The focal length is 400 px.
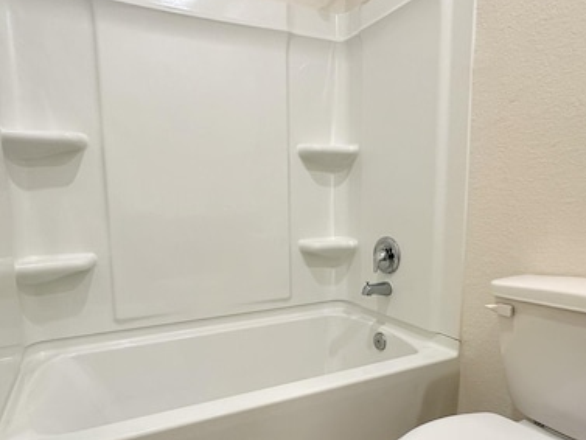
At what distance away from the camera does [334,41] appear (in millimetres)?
1891

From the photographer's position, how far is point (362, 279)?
1837 mm

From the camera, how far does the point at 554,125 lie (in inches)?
44.4

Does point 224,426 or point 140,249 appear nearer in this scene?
point 224,426

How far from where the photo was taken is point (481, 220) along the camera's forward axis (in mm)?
1315

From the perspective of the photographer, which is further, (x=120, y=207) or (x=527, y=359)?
(x=120, y=207)

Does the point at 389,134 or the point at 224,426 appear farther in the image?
the point at 389,134

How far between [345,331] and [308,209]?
1.91 ft

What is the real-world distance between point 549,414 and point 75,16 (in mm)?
1851

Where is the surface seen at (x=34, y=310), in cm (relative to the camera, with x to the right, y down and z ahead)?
(-92, 33, 137)

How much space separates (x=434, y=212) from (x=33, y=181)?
4.58 feet

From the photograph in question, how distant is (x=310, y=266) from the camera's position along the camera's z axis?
6.15ft

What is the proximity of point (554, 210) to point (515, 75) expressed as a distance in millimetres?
401

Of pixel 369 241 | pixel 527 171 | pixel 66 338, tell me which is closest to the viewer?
pixel 527 171

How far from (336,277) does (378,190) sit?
0.48 m

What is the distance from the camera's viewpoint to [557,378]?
94 cm

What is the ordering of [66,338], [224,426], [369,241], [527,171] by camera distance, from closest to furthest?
[224,426], [527,171], [66,338], [369,241]

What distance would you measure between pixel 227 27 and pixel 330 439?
153 cm

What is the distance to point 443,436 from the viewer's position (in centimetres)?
86

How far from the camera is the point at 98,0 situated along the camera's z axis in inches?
56.9

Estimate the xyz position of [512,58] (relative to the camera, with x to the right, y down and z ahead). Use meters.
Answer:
(0.62, -0.45, 1.23)

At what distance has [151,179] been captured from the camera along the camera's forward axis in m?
1.54

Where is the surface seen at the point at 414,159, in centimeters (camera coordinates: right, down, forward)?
(44, -21, 154)
